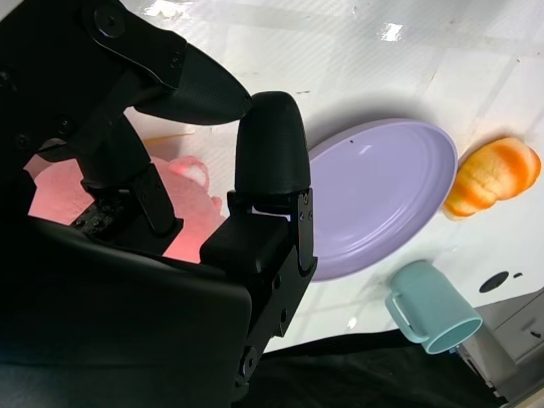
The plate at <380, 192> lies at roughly 39.8 centimeters from the camera.
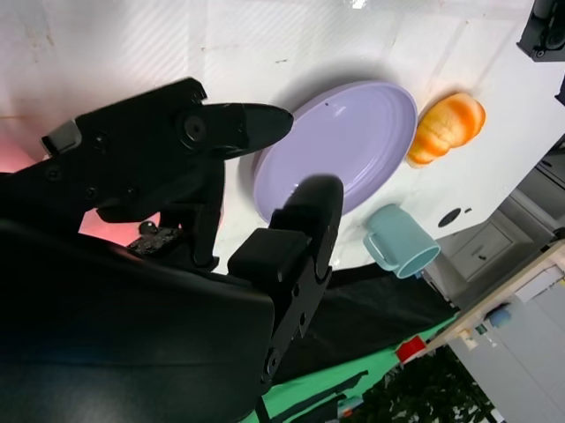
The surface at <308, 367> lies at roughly 87.0 centimeters from the camera.
